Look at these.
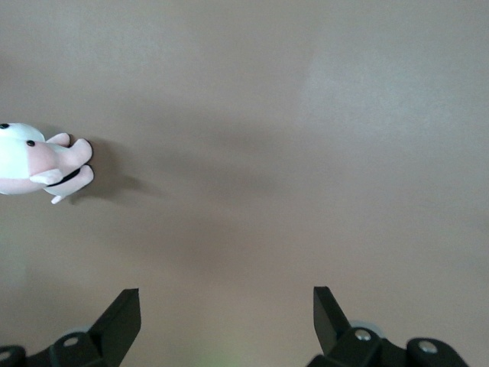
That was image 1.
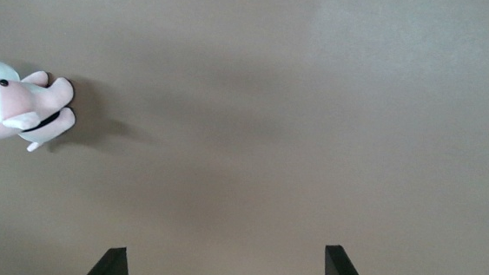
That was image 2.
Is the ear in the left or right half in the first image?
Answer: left
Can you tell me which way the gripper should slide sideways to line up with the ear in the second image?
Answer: left
